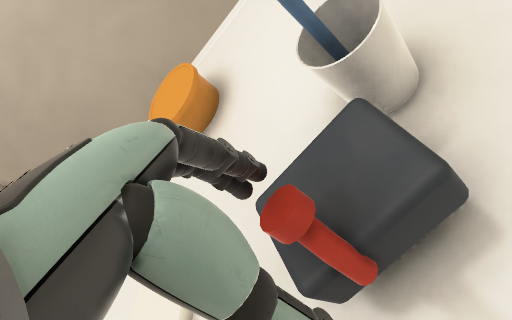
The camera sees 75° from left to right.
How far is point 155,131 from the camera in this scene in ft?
0.339

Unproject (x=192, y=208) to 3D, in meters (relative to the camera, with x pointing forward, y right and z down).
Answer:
(0.079, -0.015, 0.012)

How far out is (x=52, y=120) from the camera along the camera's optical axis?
206.8 centimetres

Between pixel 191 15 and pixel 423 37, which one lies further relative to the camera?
pixel 191 15

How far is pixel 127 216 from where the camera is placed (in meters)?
0.073

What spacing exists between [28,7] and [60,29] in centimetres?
16.2

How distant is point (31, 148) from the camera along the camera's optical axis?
2.125m

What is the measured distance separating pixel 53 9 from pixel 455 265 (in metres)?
2.104

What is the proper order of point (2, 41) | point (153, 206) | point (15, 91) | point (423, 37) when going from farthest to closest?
point (15, 91)
point (2, 41)
point (423, 37)
point (153, 206)

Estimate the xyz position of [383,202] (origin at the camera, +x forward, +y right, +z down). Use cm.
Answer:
(17.8, 6.8, 2.3)

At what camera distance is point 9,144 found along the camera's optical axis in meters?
2.060

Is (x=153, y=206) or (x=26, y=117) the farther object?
(x=26, y=117)

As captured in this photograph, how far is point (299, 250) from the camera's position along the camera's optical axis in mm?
203

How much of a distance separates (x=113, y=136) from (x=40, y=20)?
2.102 metres

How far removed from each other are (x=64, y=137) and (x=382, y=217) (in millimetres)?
2383

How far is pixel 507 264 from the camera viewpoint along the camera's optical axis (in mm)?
193

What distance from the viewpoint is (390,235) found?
0.181 m

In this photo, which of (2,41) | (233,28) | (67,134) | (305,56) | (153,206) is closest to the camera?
(153,206)

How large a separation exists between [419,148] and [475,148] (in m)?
0.081

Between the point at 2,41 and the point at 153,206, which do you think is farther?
the point at 2,41

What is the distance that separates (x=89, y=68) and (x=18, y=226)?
2.201 meters

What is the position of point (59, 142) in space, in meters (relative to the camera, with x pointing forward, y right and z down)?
(2.168, -1.277, -0.114)

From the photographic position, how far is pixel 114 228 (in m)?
0.066
